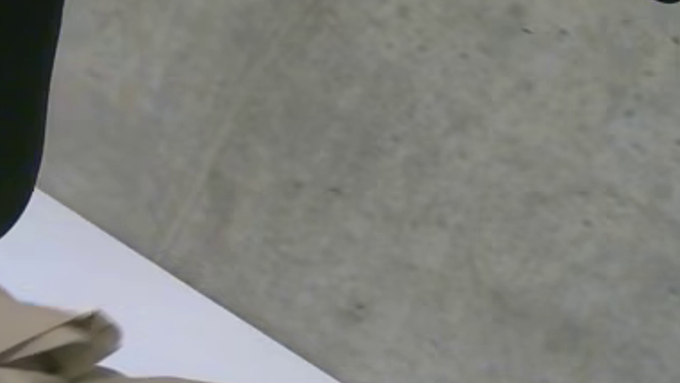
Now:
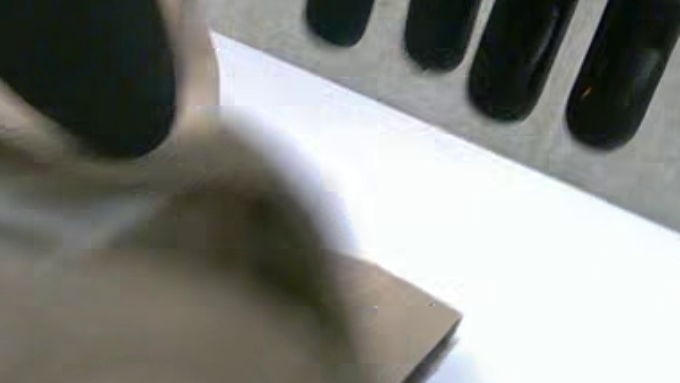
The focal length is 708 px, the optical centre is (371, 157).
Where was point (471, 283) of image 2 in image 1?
hidden
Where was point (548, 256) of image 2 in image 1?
[119, 351]
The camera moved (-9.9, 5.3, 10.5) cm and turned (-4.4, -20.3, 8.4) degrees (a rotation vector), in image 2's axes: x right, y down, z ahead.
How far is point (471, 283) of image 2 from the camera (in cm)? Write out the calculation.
Same point in image 1: hidden, so can't triangulate
Depth by eye ≈ 45.2 cm
